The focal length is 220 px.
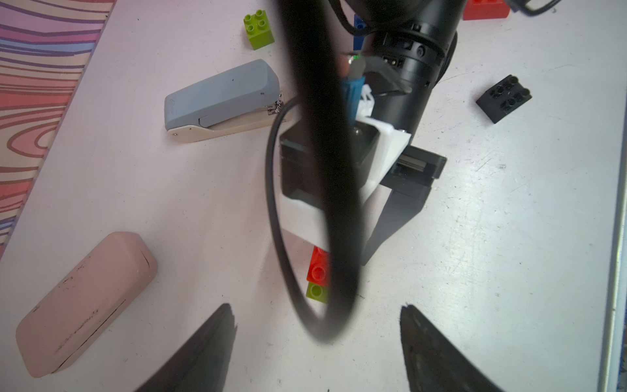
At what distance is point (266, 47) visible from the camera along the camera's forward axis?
30.3cm

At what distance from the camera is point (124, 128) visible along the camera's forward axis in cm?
31.7

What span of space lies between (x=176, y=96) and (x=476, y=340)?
39.2cm

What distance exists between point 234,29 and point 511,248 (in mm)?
426

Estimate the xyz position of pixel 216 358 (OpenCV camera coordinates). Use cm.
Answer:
(-3.6, 5.6, 7.9)

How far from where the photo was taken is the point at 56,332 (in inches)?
9.48

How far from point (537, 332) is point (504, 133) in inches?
7.28

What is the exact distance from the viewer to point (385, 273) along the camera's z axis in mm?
231

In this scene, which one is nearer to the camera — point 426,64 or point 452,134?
point 426,64

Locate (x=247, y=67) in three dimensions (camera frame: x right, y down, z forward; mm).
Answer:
(-69, -121, 225)

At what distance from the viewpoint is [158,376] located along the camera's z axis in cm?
6.0

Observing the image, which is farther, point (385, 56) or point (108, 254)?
point (108, 254)

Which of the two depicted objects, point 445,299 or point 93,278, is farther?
point 93,278

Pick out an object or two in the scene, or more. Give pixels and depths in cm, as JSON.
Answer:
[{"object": "grey-blue stapler", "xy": [220, 98], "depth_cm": 23.0}, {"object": "pink case", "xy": [85, 305], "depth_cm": 24.1}]

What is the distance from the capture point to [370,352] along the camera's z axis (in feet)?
0.724

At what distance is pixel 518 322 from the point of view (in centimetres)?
20.6

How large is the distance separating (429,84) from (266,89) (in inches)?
5.88

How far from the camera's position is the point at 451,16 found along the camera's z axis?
135 millimetres
